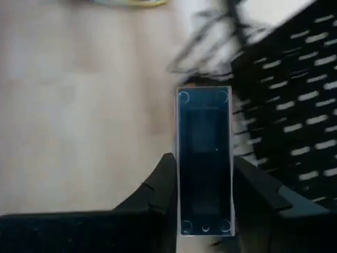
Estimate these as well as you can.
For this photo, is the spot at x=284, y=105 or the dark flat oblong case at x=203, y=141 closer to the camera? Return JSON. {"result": "dark flat oblong case at x=203, y=141"}
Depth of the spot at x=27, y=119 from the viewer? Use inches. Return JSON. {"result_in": 7.2}
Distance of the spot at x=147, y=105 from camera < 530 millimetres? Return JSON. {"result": true}
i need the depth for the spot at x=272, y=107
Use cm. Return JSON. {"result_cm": 24.7}
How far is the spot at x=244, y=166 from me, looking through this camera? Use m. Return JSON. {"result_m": 0.089}
